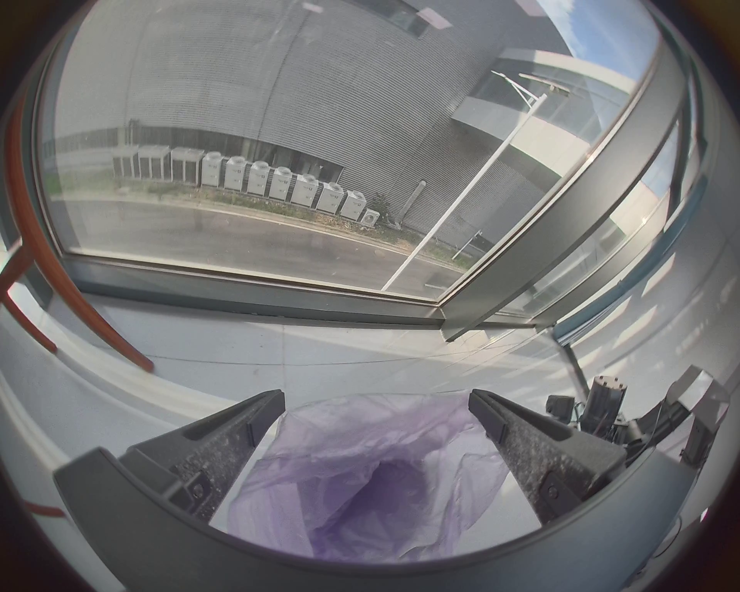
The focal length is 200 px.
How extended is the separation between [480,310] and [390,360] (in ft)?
1.220

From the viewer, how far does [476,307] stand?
2.255ft

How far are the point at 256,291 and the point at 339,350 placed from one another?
11.04 inches

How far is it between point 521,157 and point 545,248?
0.946 ft

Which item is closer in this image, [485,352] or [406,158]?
[406,158]

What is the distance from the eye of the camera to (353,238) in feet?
1.573

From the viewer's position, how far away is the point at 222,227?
1.179ft

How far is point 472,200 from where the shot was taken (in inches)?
17.60

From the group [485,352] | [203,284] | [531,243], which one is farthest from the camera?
[485,352]

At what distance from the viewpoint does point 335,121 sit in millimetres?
261

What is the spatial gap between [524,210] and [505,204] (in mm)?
97

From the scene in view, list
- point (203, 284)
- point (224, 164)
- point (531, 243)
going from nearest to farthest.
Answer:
point (224, 164), point (203, 284), point (531, 243)

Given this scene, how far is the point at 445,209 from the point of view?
1.507 feet

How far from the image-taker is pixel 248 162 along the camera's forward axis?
278 mm

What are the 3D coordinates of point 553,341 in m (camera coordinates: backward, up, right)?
(-1.794, -0.516, 2.108)

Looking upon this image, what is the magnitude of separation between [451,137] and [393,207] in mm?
191

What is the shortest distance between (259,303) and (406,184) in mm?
446

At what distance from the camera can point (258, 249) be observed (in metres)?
0.434

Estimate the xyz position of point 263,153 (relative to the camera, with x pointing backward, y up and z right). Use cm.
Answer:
(-27.4, 24.5, -18.4)

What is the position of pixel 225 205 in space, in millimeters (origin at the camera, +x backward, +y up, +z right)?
(-325, 183, -289)

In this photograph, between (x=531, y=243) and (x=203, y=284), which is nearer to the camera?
(x=203, y=284)

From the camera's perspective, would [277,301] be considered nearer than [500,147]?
No

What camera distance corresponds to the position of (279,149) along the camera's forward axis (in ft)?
0.907
